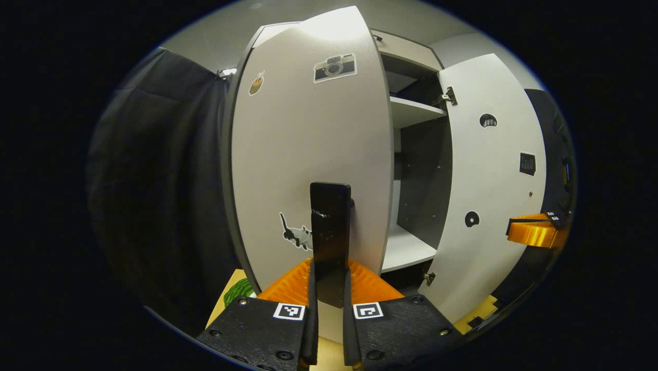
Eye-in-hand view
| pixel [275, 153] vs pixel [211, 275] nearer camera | pixel [275, 153] |
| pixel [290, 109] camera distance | 158 mm |
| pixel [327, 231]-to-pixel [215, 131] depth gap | 595 mm |
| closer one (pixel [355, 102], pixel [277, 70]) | pixel [355, 102] |
